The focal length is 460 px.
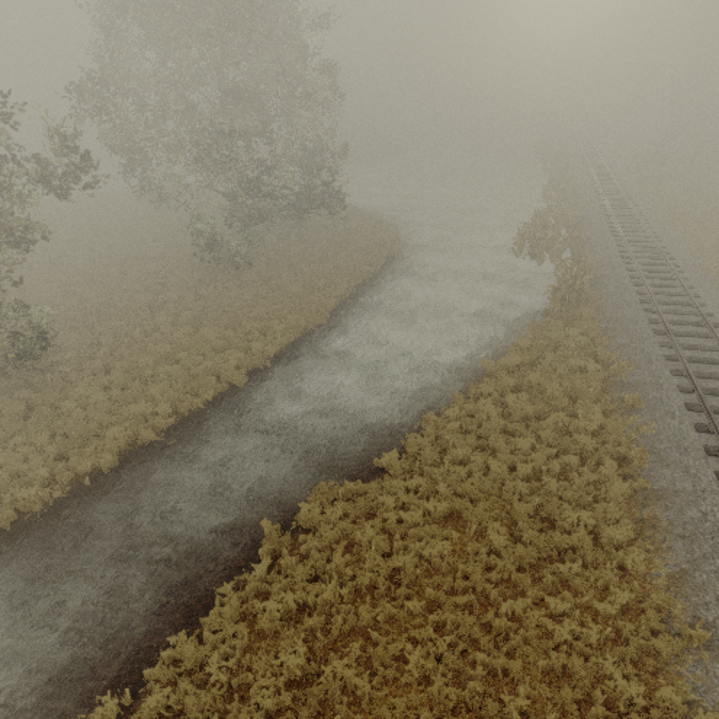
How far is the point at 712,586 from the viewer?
8967mm

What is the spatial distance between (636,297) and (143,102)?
27945mm

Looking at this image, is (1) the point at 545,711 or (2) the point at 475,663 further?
(2) the point at 475,663

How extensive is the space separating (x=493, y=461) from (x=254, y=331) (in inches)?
478

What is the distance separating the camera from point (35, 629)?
10.0 metres

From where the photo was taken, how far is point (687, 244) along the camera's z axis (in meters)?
26.5

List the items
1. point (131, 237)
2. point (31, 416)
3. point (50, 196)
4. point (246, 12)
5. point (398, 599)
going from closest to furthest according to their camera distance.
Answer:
1. point (398, 599)
2. point (31, 416)
3. point (246, 12)
4. point (131, 237)
5. point (50, 196)

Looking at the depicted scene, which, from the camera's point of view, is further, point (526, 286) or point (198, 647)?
point (526, 286)

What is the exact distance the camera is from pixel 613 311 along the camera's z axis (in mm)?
19738

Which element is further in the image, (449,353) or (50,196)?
(50,196)

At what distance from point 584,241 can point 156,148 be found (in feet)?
82.6

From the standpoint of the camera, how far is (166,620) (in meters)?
9.90

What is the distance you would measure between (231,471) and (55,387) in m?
8.85

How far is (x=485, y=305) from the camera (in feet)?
74.7

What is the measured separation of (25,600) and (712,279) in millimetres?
28601

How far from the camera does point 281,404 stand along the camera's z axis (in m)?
16.7

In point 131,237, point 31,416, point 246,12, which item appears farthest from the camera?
point 131,237

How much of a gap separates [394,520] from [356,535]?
39.1 inches
